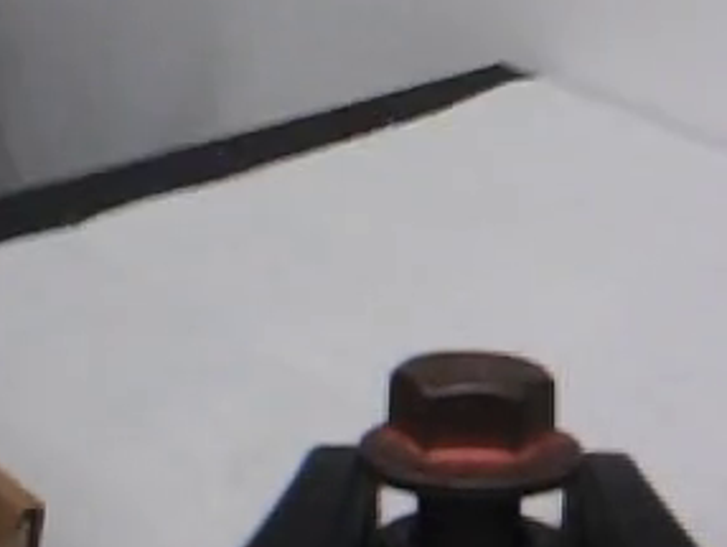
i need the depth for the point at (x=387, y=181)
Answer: 64.1 cm
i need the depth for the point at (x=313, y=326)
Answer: 51.2 cm
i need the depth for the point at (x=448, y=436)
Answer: 11.1 cm
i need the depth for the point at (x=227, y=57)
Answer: 100.3 cm
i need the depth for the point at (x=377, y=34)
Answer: 89.5 cm
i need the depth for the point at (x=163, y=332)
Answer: 49.4 cm
